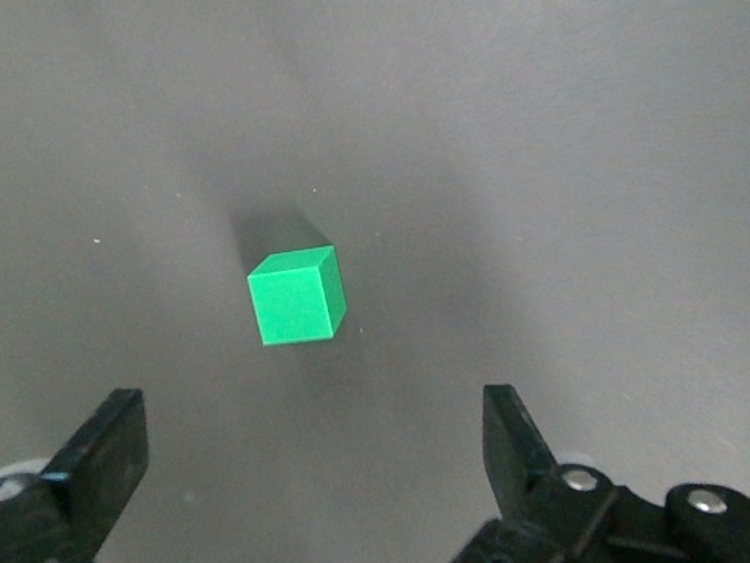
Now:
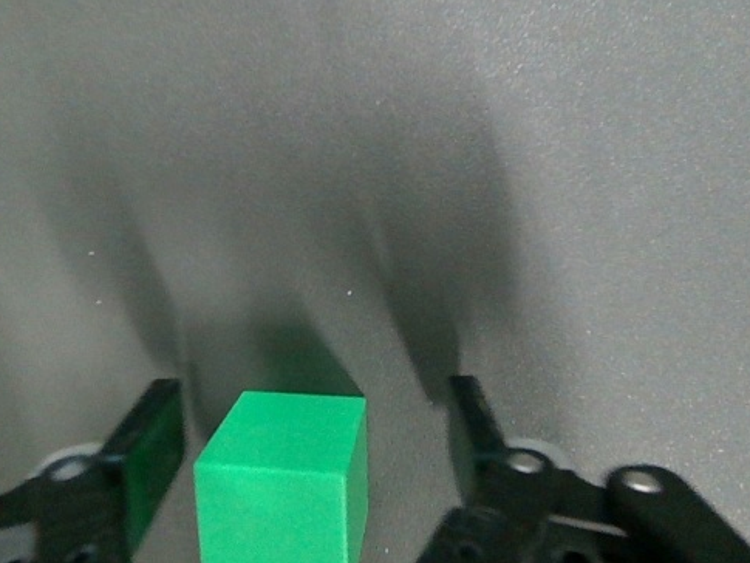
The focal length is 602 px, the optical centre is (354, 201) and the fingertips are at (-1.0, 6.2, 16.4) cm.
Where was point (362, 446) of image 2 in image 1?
[333, 262]
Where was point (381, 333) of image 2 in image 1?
[336, 210]
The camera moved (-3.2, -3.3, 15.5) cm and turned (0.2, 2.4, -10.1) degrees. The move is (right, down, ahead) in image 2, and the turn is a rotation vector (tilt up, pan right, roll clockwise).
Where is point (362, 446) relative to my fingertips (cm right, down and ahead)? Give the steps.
In image 1: (333, 262)
Lens distortion: small
Without the rotation = (333, 262) rotated by (-0.2, -2.4, 10.1) degrees = (297, 257)
Disparity in y = 257 − 446 = -189 px
Pixels from centre = 257 − 201 = 56 px
Depth = (focal length × move down − pixels from centre × move ahead) ÷ disparity = (602 × (-3.3) − 56 × 15.5) ÷ (-189) = (-1986.6 − 868) ÷ (-189) = -2854.6 ÷ (-189) = 15.1 cm
Right of the camera = (x − centre x) × depth ÷ focal length = (362 − 354) × 15.1 ÷ 602 = 0.2 cm
Down from the camera = (y − centre y) × depth ÷ focal length = (446 − 201) × 15.1 ÷ 602 = 6.1 cm
From the fingertips = (right, down, depth) − fingertips = (0.2, 6.1, 15.1) − (-1.0, 6.2, 16.4) = (1.2, -0.1, -1.3) cm
Between the fingers? yes
